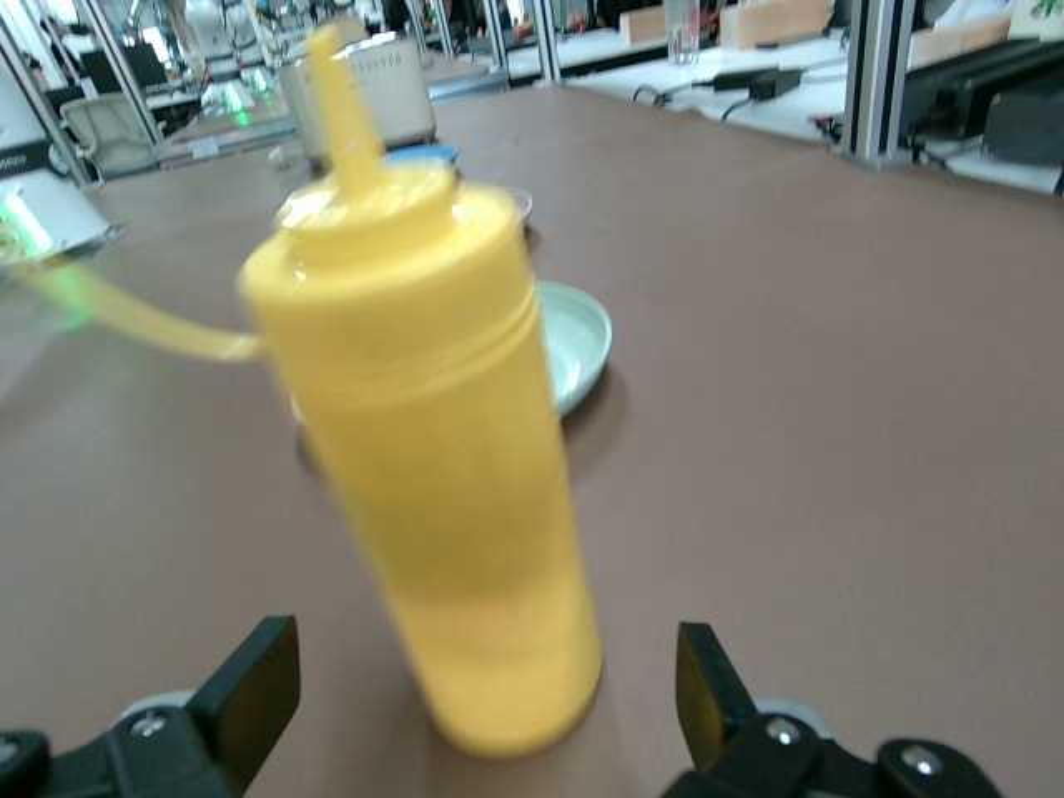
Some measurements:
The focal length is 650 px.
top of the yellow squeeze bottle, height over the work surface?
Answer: approx. 19 centimeters
